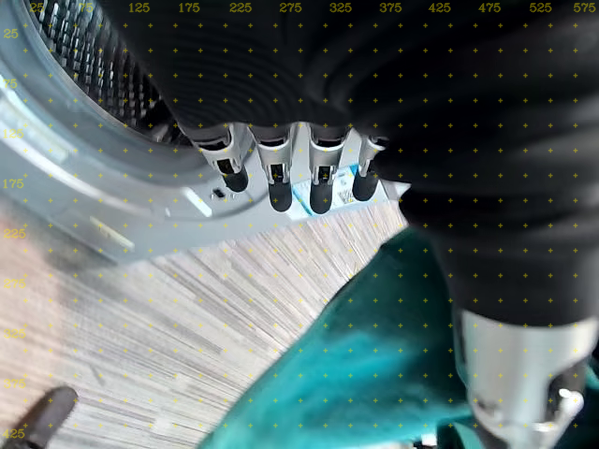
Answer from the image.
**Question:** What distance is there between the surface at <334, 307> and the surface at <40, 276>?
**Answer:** 64.8 cm

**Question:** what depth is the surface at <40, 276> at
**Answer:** 54.0 cm

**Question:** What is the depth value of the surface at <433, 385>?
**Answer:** 11.7 cm

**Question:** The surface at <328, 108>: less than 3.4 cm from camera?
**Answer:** no

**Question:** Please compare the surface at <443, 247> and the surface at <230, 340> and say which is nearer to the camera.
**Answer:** the surface at <443, 247>

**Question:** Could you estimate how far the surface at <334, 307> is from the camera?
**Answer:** 13.0 cm

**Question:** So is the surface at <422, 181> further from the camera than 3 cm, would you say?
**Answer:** yes

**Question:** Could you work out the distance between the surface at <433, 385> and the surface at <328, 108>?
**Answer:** 11.0 cm

